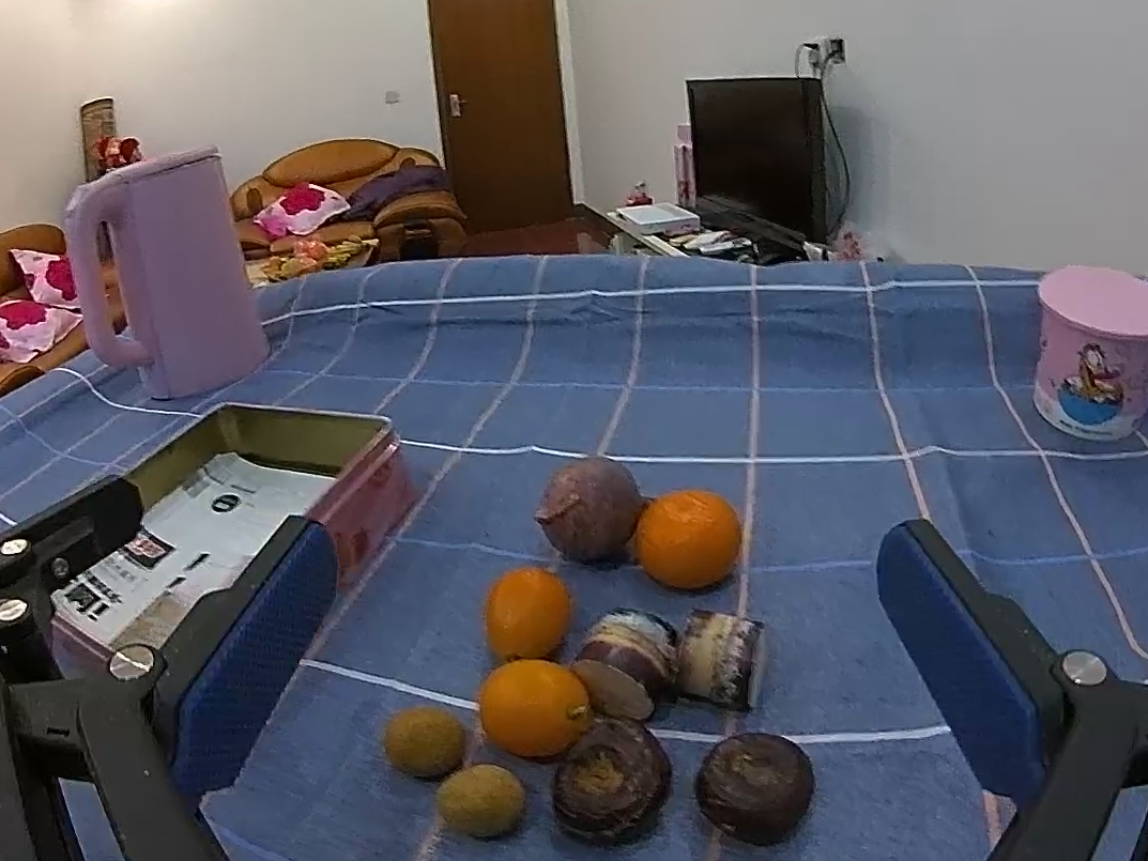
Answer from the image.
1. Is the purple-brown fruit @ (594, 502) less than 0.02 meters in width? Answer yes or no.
no
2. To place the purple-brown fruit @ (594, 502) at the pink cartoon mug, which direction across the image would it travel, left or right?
right
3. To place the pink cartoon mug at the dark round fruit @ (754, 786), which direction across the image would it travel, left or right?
left
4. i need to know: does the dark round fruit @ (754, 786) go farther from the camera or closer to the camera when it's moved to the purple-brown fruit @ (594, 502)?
farther
